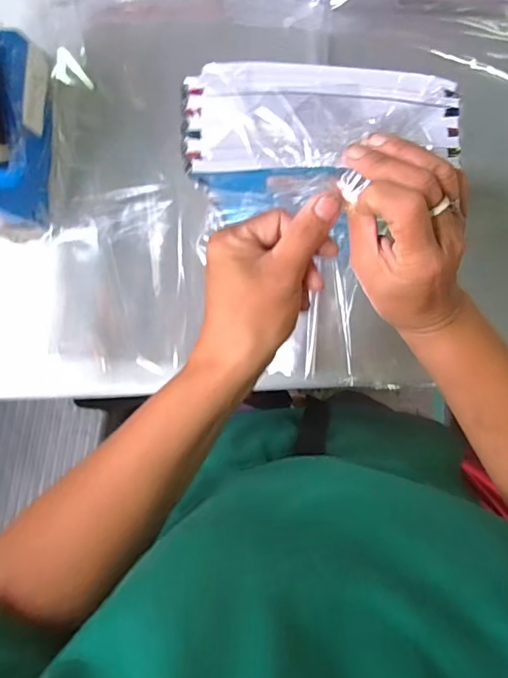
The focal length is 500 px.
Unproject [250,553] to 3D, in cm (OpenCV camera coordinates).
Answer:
(0.1, 9.7, 25.7)

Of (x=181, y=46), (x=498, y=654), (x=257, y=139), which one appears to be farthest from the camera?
(x=181, y=46)

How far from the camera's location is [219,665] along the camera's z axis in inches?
8.22

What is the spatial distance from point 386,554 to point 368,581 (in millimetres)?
21

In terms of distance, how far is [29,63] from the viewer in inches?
16.23

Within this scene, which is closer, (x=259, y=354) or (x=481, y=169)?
(x=259, y=354)

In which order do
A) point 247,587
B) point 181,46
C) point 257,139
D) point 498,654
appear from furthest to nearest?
point 181,46 → point 257,139 → point 247,587 → point 498,654

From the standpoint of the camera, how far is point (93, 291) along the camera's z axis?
46.4cm

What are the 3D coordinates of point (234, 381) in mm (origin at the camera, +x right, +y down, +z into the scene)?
(-8, 20, 287)

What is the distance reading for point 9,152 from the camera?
412 millimetres

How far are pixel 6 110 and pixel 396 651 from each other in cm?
43.7

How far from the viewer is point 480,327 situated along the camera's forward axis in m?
0.305

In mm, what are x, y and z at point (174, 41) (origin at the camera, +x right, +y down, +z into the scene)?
(-74, -284, 449)

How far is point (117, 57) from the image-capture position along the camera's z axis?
44.4 centimetres

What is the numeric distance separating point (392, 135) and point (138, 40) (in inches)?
12.40

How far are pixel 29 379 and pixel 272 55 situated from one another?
14.68 inches

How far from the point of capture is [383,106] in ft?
0.847

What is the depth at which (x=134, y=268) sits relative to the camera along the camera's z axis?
466mm

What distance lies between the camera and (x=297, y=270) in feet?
0.923

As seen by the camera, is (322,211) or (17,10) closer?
(322,211)

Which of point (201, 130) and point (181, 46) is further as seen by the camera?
point (181, 46)

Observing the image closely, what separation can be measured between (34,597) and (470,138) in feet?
1.677
